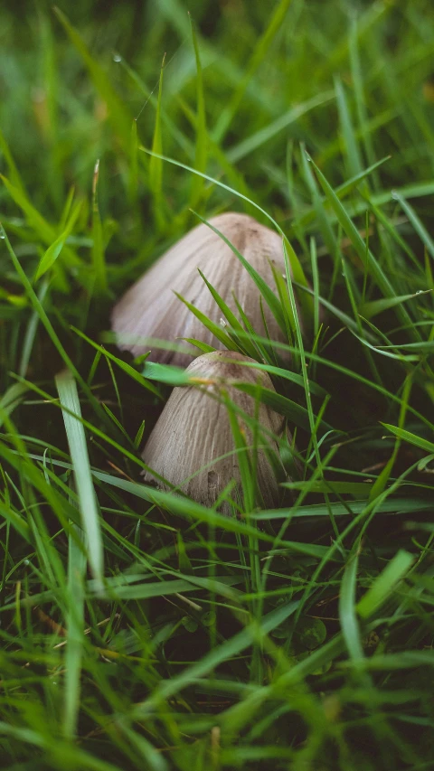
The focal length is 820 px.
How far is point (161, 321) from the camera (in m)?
0.214
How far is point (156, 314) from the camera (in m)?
0.216
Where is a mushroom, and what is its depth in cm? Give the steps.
Position in the image: (188, 283)
Edges: (117, 341), (278, 236)
Size in the image = √((278 - 117)² + (341 - 236)²) = 192 px
Actual size ≈ 5.0 cm
Depth = focal length · actual size / size in the image = 820 · 5.0 / 192 = 21.4 cm
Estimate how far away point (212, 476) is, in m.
0.186
